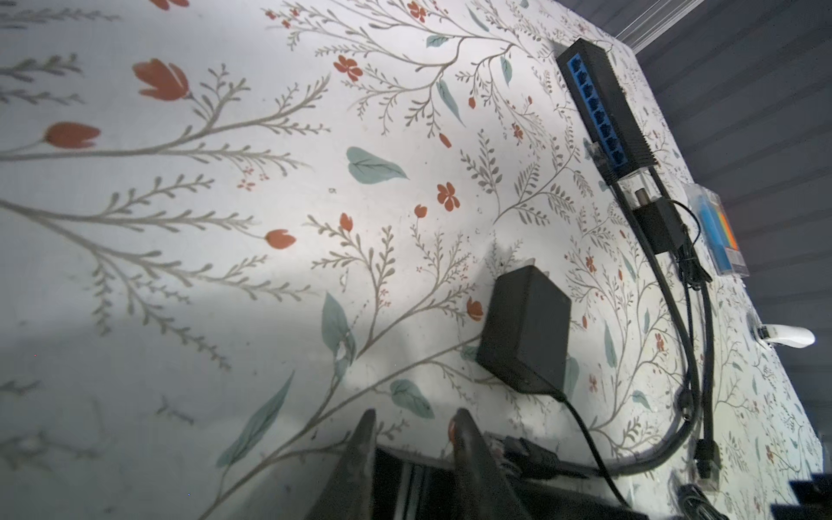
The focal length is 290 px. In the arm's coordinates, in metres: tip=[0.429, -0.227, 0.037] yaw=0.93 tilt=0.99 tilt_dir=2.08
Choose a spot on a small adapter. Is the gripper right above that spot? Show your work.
Small adapter: pixel (521, 351)
Spot straight below the gripper: (384, 423)
Offset right in the picture ~ 0.052 m
Offset up in the picture ~ 0.025 m
Picture right, in the arm's axes = (cos(yaw), sin(yaw)) = (cos(0.93), sin(0.93)) = (0.598, 0.802)
Picture up, in the arm's axes = (-sin(yaw), cos(yaw)) = (-0.802, 0.598)
Move = offset right * picture right + offset up * picture up = 0.052 * (0.598, 0.802) + 0.025 * (-0.802, 0.598) = (0.011, 0.057) m
New position = tip + move = (0.429, -0.227) + (0.011, 0.057) = (0.440, -0.170) m
Distance to move = sqrt(0.011**2 + 0.057**2) = 0.058 m
Lined up (within 0.02 m)? 0.058 >= 0.02, so no
